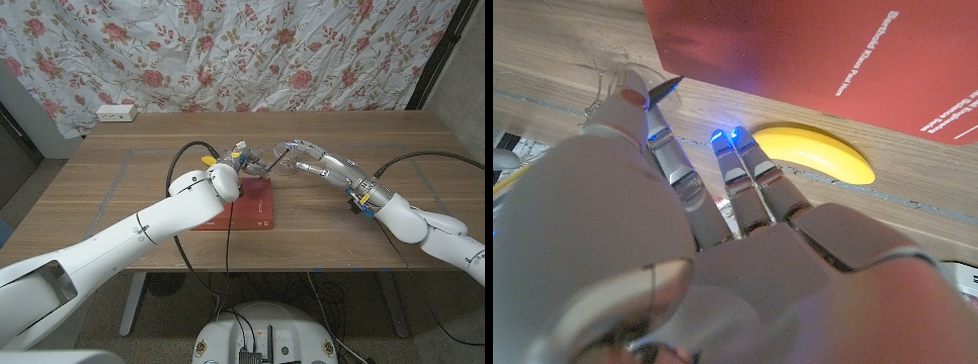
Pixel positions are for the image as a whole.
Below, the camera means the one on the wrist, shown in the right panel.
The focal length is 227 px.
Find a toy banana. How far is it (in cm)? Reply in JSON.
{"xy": [814, 153], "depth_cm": 24.8}
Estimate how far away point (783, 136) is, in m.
0.25
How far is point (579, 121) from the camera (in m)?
0.44
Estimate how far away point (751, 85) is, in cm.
17.2
